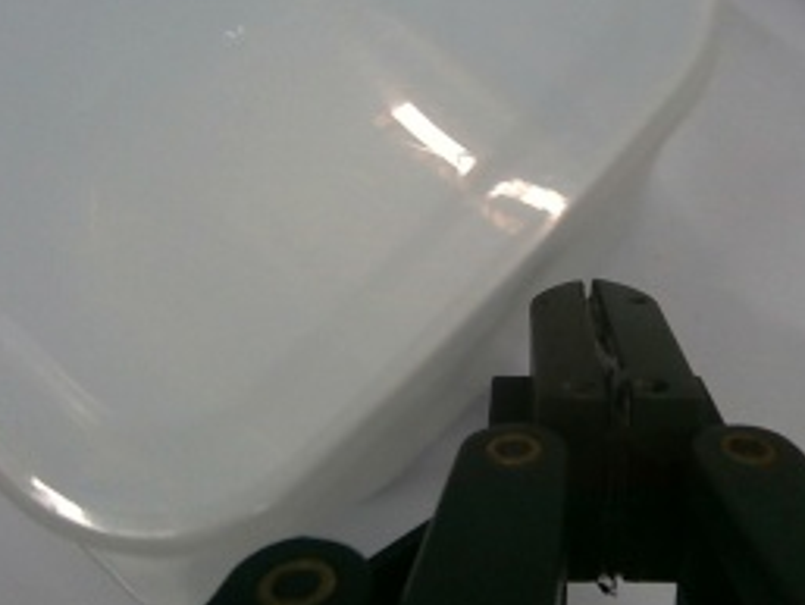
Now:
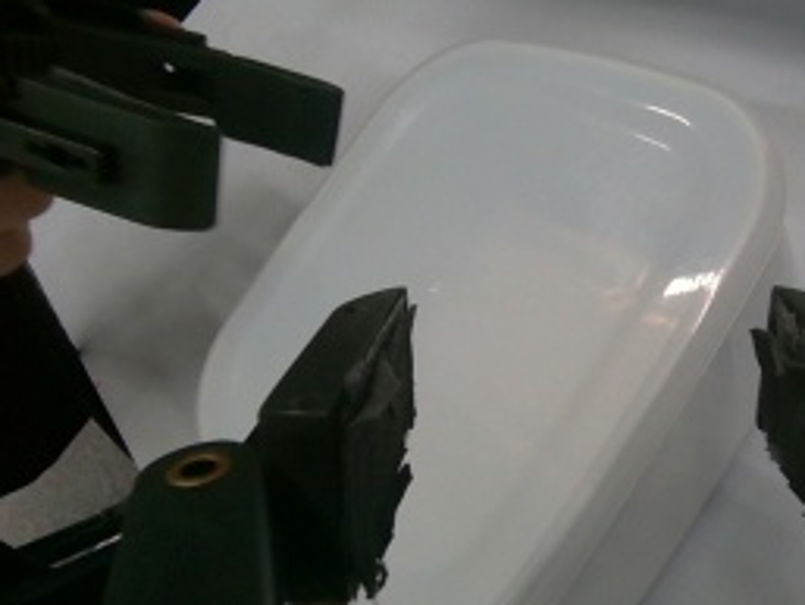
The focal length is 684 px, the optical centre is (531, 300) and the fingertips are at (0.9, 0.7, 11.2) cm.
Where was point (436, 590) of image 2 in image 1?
[184, 445]
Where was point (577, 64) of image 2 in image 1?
out of view
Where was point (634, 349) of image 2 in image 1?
[464, 234]
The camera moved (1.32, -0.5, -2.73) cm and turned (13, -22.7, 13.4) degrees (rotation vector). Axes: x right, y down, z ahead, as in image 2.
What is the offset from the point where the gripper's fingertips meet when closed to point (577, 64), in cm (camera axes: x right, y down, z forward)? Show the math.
Match in image 1: out of view, so can't triangulate
Estimated depth ≈ 15.0 cm
Right of the camera = (x - centre x) · depth / focal length = (577 - 531) · 15.0 / 684 = 1.0 cm
Down from the camera = (y - centre y) · depth / focal length = (64 - 300) · 15.0 / 684 = -5.2 cm
Offset = (right, down, depth) - fingertips = (1.0, -5.2, 15.0) - (0.9, 0.7, 11.2) = (0.1, -5.9, 3.8) cm
Would the fingertips close on that exact spot? no
